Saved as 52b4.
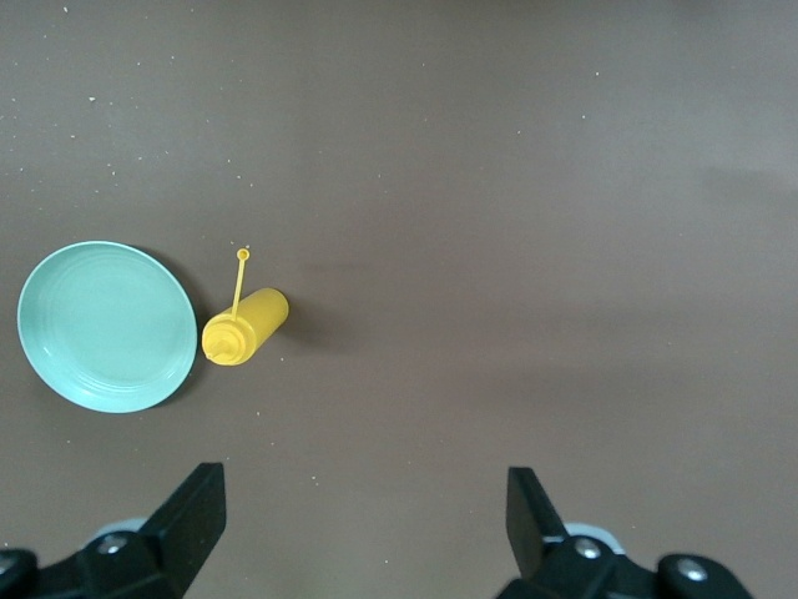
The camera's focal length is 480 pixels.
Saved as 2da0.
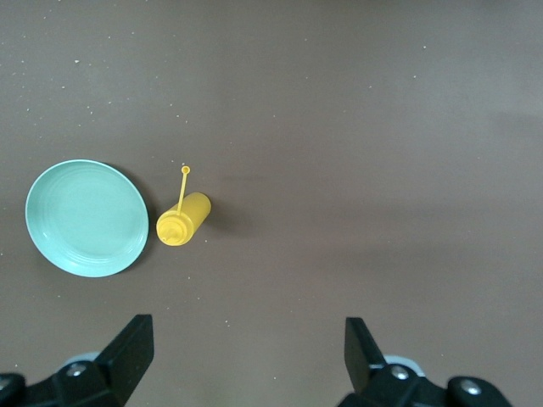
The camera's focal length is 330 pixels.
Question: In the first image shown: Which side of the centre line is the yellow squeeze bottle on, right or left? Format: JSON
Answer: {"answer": "left"}

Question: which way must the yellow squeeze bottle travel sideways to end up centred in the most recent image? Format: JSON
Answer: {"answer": "right"}

